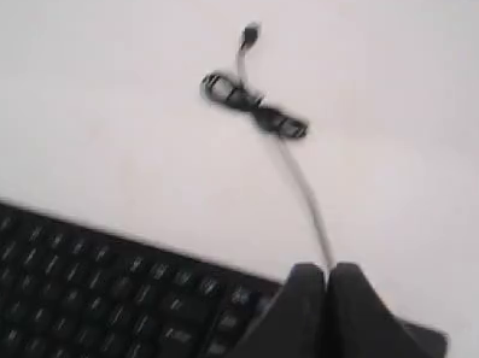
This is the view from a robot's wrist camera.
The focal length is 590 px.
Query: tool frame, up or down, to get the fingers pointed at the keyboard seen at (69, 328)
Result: down
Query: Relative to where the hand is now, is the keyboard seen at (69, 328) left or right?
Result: left
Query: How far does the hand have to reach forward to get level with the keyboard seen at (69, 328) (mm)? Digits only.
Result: 234
